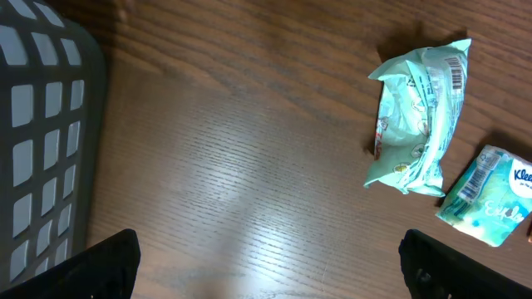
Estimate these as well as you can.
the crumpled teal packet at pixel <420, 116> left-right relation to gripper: Right
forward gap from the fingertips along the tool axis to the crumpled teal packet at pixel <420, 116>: 11.3 centimeters
